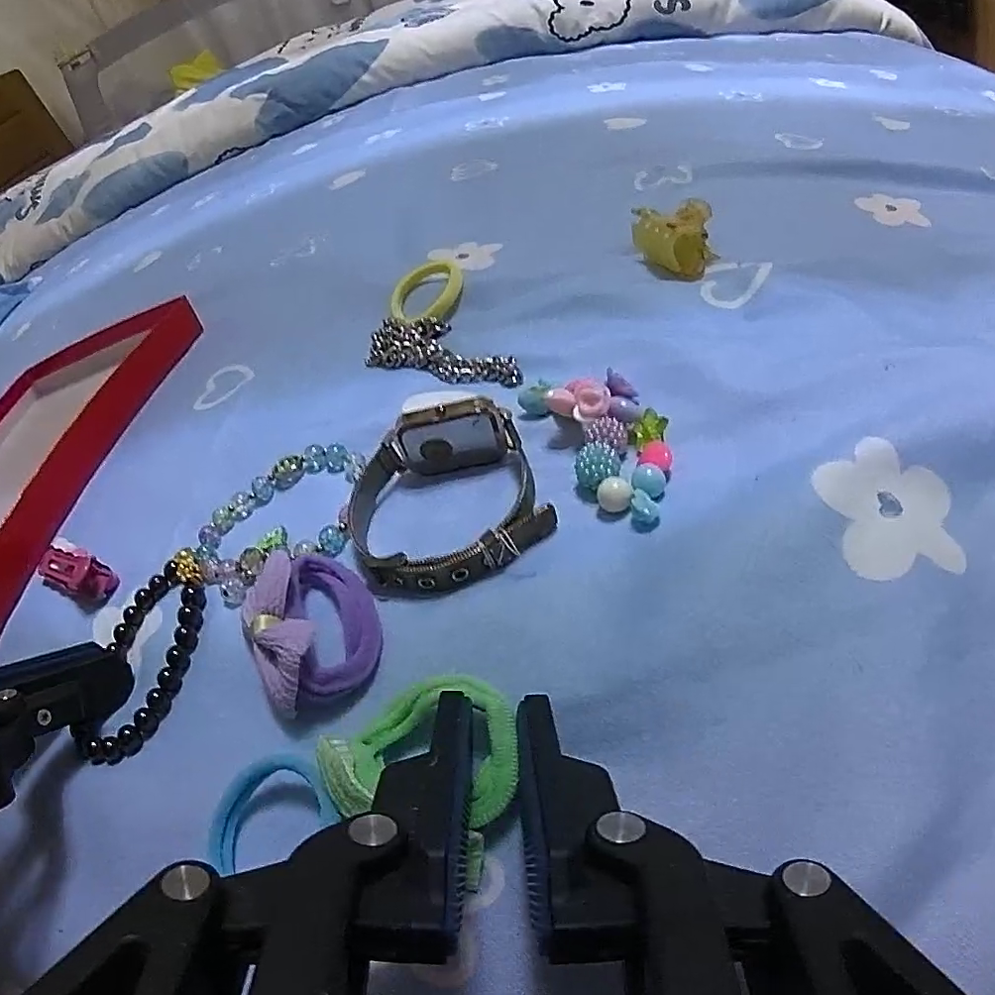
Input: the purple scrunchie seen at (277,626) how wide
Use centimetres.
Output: 3.5cm
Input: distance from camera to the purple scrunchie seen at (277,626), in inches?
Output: 6.0in
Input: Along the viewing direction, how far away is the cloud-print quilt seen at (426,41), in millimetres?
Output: 705mm
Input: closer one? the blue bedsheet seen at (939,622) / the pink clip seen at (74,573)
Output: the blue bedsheet
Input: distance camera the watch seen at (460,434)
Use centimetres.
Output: 19.0cm
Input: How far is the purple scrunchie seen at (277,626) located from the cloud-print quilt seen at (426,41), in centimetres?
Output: 99.1cm
